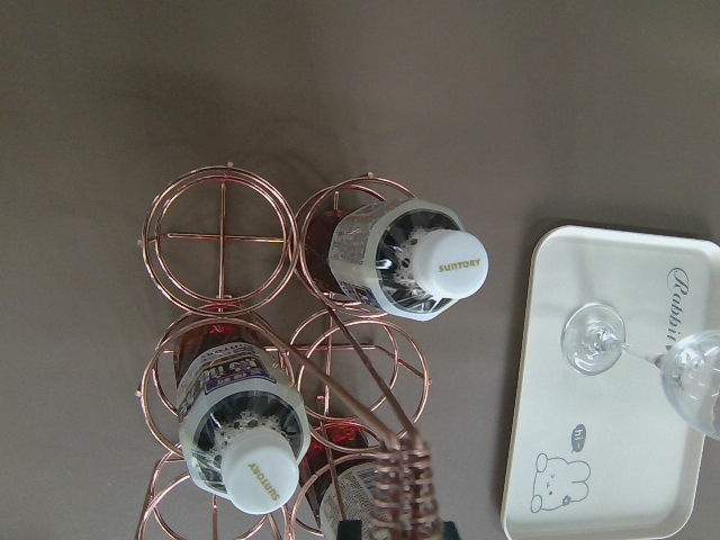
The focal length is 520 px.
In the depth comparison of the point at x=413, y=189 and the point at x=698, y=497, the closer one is the point at x=413, y=189.
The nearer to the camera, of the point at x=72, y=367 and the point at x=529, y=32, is the point at x=72, y=367.
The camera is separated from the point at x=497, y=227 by 467mm.
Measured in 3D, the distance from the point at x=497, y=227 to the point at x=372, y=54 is 182mm.
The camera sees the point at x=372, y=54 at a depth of 424mm.
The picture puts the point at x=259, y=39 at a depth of 401mm.
